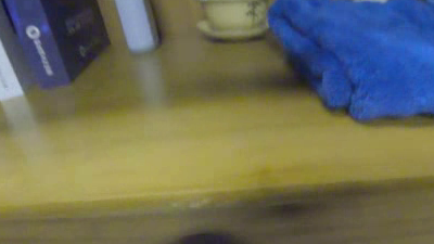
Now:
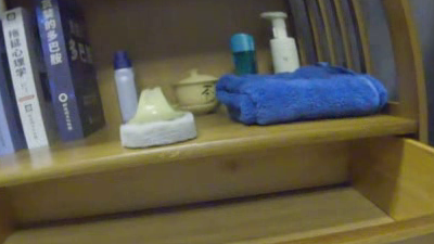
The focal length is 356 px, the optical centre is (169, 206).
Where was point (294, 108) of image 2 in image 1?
[419, 106]
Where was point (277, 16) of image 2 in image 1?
out of view
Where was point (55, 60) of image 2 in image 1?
out of view
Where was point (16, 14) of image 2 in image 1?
out of view
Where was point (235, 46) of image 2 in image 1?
out of view
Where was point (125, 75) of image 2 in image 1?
out of view
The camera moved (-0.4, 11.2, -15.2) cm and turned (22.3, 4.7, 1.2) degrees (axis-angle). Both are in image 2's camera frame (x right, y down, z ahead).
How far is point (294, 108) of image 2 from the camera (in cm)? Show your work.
Match in image 1: (419, 106)
Lens distortion: too large to triangulate
Estimated depth ≈ 33.3 cm
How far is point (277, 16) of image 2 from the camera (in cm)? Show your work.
Match in image 1: out of view, so can't triangulate
Estimated depth ≈ 48.1 cm
